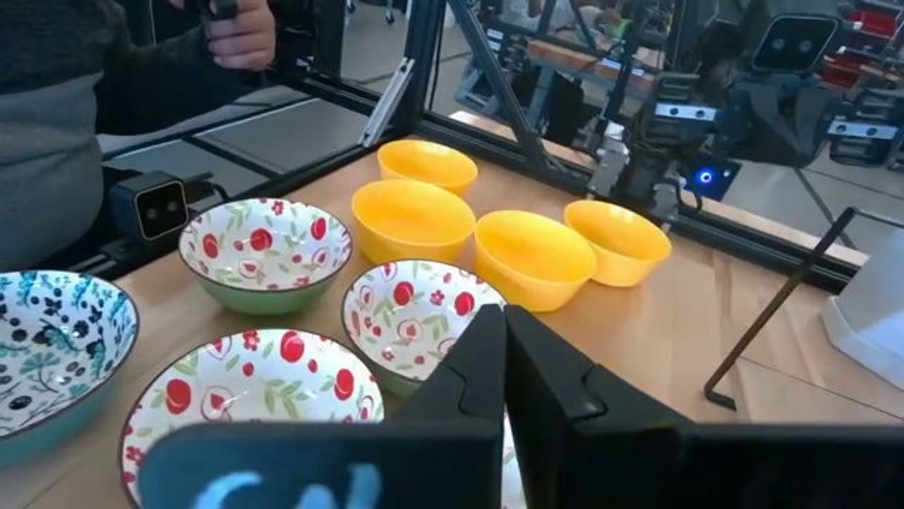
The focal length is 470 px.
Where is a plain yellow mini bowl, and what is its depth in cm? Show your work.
Pixel: (415, 160)
Edges: (377, 153), (476, 176)
Span in the image = sqrt((476 - 377)**2 + (176 - 153)**2) = 102 px
Actual span ~ 13.4 cm
Depth = focal length * actual span / span in the image = 470 * 13.4 / 102 = 61.7 cm
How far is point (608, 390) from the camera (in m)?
0.066
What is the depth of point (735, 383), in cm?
41.9
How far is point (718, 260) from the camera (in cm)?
62.4
